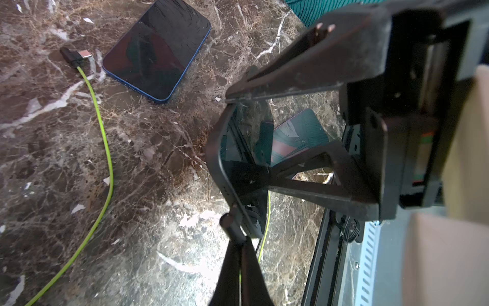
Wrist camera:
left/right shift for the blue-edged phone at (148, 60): 10.5 centimeters to the left.
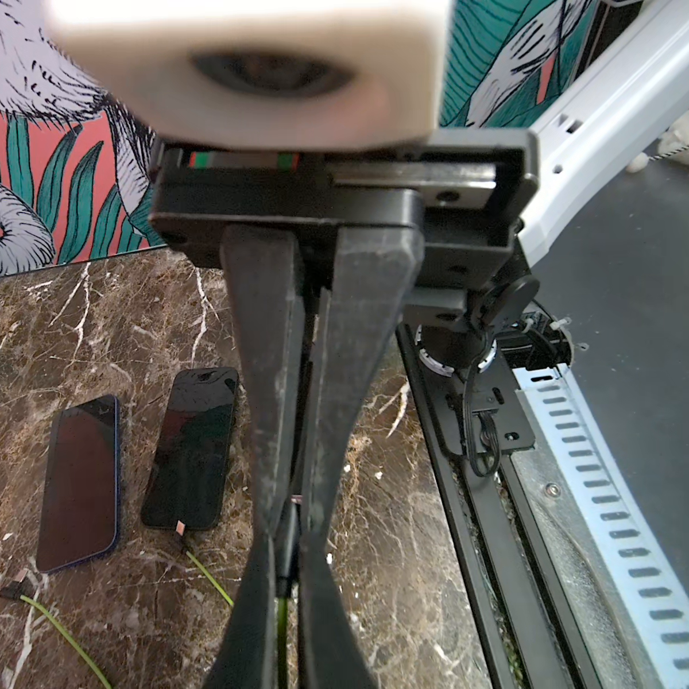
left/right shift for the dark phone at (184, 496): 9.0 centimeters to the left.
